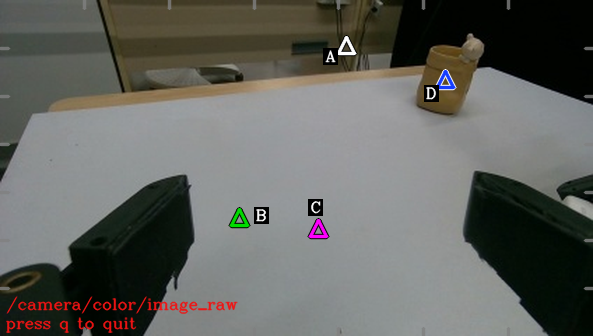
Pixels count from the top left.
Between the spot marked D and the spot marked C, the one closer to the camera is the spot marked C.
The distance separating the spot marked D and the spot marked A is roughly 1347 millimeters.
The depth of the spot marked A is 1643 millimeters.
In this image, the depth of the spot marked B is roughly 246 millimeters.
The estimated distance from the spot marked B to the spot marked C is 64 millimeters.
